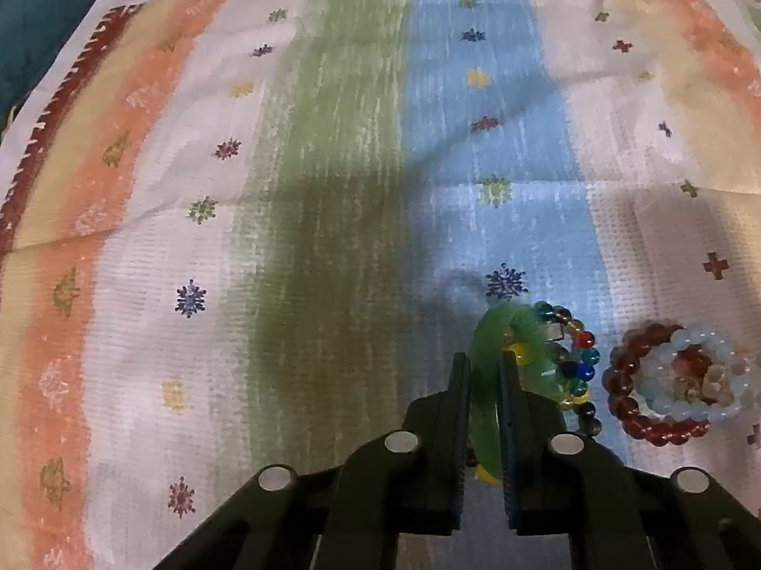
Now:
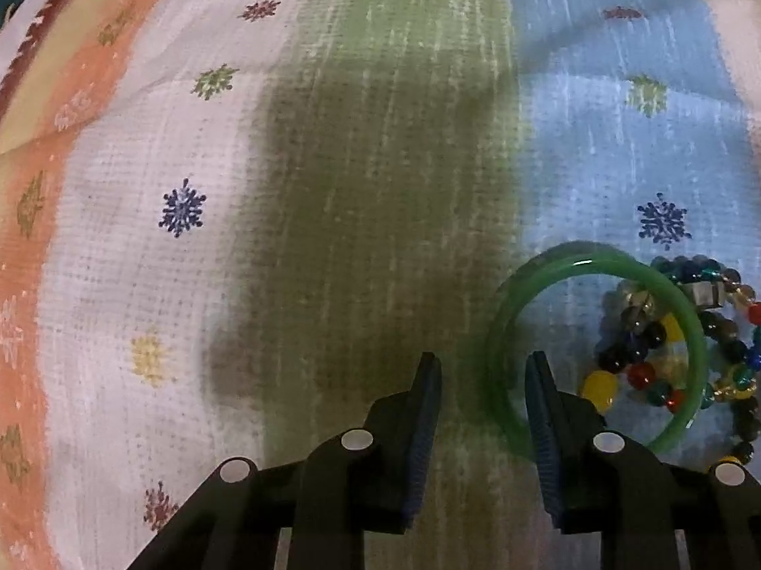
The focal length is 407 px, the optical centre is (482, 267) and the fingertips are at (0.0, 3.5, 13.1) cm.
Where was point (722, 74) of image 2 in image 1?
[567, 157]
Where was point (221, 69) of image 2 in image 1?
[205, 201]
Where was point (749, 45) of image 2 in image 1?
[601, 122]
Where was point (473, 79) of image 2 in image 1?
[371, 198]
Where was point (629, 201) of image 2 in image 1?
[480, 272]
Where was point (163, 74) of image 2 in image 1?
[163, 202]
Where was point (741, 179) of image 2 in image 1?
[578, 240]
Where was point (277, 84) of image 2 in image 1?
[244, 213]
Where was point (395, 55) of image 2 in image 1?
[319, 186]
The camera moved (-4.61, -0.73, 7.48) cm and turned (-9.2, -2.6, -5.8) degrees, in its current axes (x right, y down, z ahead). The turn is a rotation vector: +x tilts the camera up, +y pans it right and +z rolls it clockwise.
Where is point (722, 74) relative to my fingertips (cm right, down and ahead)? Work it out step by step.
Same point in image 1: (567, 157)
Lens distortion: too large to triangulate
Depth by eye ≈ 16.7 cm
Right of the camera ≈ 12.4 cm
Down from the camera ≈ -10.0 cm
Offset = (right, down, depth) − fingertips = (12.4, -10.0, 16.7) − (0.0, 3.5, 13.1) = (12.4, -13.5, 3.6) cm
Would closing now pinch that exact spot? no
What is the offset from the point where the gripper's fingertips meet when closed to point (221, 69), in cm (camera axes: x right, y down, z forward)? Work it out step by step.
Same point in image 1: (205, 201)
Lens distortion: too large to triangulate
Depth by eye ≈ 14.0 cm
Right of the camera ≈ -11.8 cm
Down from the camera ≈ -9.0 cm
Offset = (right, down, depth) − fingertips = (-11.8, -9.0, 14.0) − (0.0, 3.5, 13.1) = (-11.8, -12.5, 0.9) cm
Would closing now pinch that exact spot? no
